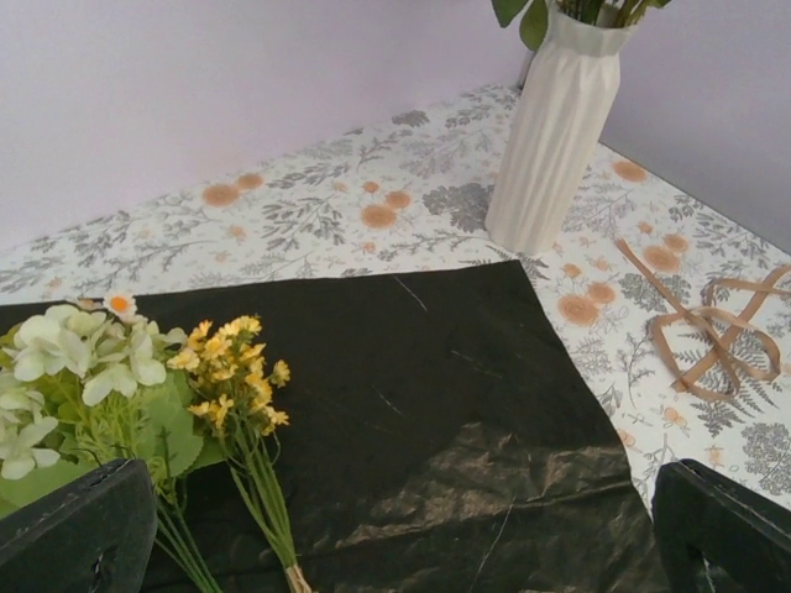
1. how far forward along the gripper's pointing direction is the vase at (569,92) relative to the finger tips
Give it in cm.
41.5 cm.
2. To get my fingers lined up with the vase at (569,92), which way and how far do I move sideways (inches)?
Right by 5.5 in.
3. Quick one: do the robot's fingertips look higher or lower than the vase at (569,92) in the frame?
Lower.
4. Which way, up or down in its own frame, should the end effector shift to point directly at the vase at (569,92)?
Up.
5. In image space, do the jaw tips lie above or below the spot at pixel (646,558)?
Above.
